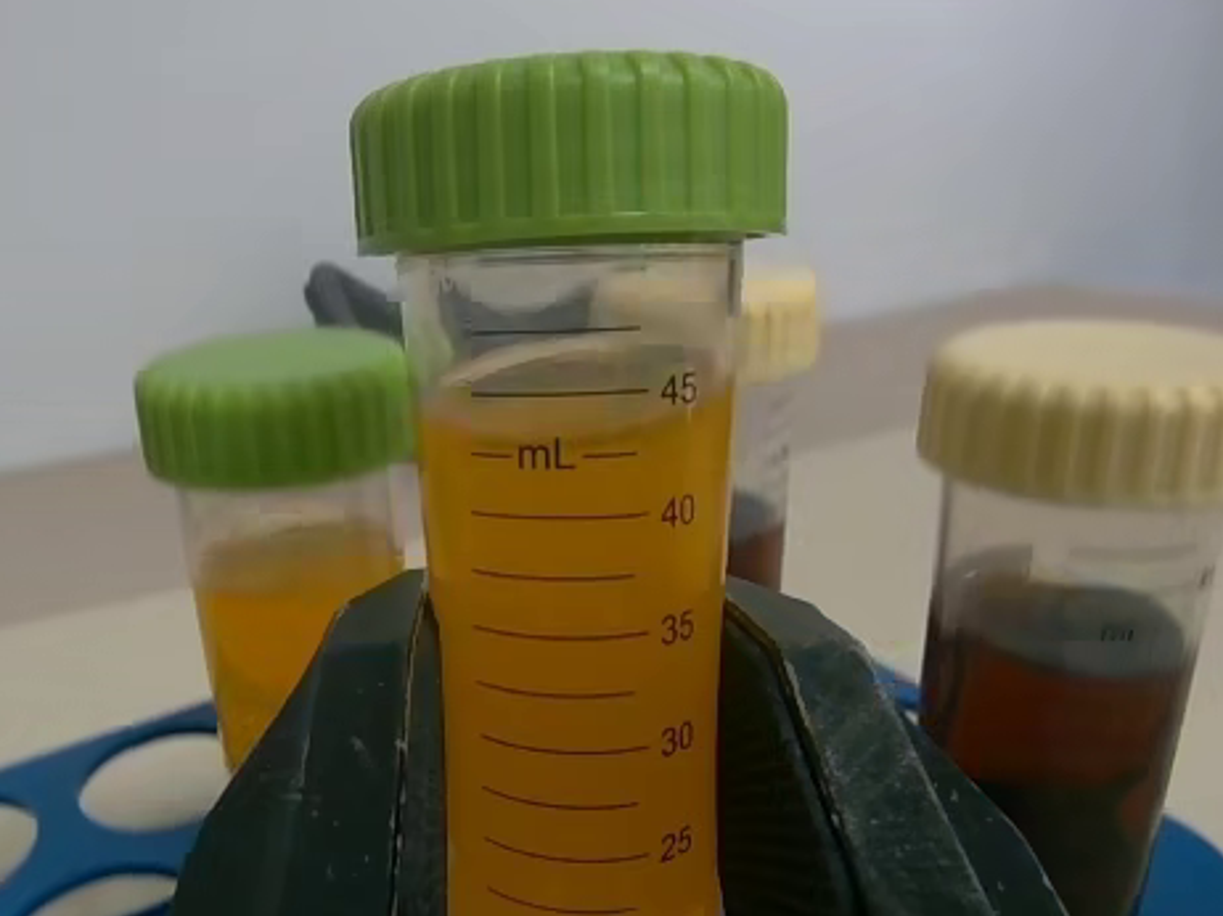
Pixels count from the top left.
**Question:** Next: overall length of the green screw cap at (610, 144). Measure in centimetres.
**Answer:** 3.2 cm.

